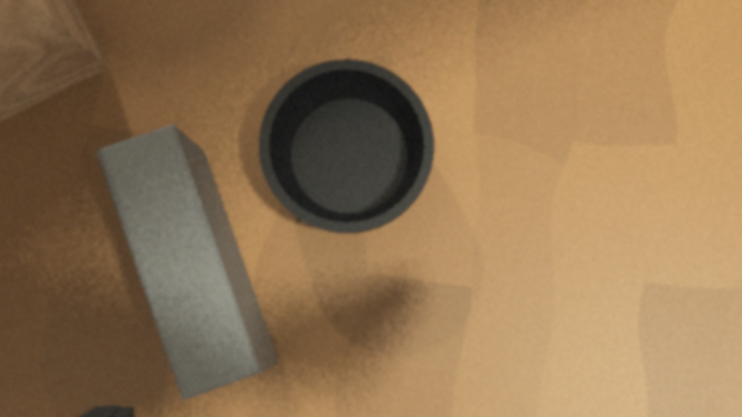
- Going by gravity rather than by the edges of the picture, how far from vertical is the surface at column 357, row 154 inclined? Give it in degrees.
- 90°.
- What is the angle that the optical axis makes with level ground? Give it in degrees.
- 83°.
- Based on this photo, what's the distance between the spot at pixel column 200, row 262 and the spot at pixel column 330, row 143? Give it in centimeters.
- 6.4 cm.
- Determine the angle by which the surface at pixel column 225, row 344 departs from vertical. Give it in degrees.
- 90°.
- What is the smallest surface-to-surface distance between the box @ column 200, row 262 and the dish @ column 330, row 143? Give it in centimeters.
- 1.7 cm.
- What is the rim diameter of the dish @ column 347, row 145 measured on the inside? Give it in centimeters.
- 4.6 cm.
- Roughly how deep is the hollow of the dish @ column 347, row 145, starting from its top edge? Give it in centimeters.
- 1.8 cm.
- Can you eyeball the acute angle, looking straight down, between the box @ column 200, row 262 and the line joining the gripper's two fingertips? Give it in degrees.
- 70°.
